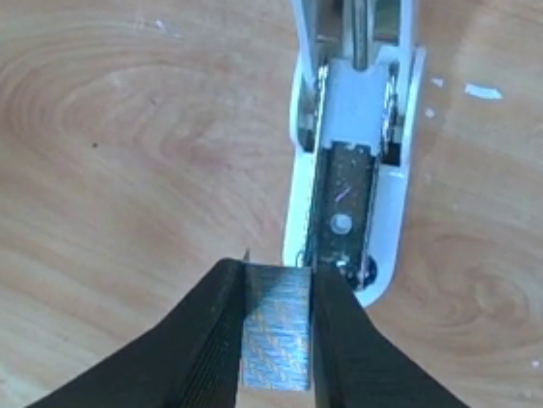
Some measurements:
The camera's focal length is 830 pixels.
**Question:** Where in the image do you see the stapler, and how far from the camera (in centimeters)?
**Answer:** <346, 58>, 17.6 cm

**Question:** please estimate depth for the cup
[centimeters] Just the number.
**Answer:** not in this picture

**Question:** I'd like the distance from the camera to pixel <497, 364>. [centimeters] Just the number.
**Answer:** 20.6

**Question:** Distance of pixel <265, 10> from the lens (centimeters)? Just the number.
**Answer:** 20.1

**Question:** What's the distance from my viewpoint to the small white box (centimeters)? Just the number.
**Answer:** not in frame

